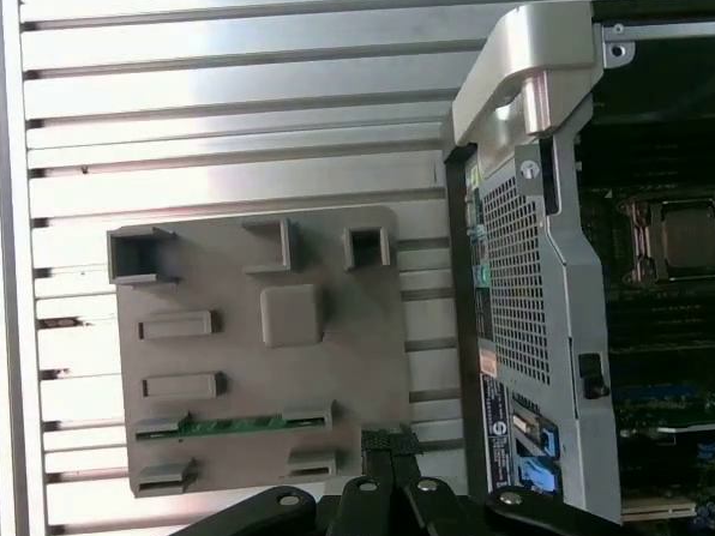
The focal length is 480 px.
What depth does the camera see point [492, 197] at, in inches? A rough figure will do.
12 in
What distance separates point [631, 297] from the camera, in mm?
357 mm
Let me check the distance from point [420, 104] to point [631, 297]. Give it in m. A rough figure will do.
0.22 m
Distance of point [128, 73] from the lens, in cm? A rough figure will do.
38 cm
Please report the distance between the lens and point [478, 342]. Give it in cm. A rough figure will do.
35 cm
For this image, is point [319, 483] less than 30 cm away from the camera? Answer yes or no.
No
